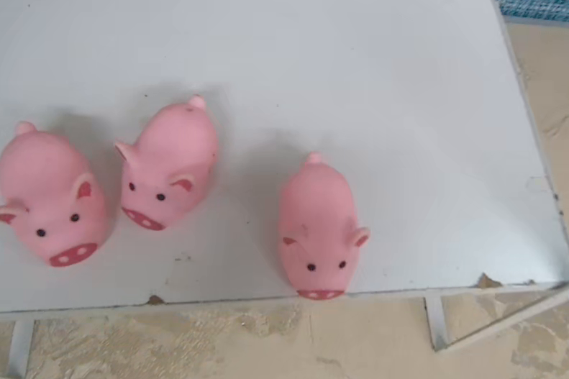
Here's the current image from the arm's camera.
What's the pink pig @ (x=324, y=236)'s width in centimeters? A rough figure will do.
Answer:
about 3 centimeters
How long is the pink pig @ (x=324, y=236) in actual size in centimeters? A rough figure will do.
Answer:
about 4 centimeters
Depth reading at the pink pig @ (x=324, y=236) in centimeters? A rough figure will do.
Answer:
about 17 centimeters
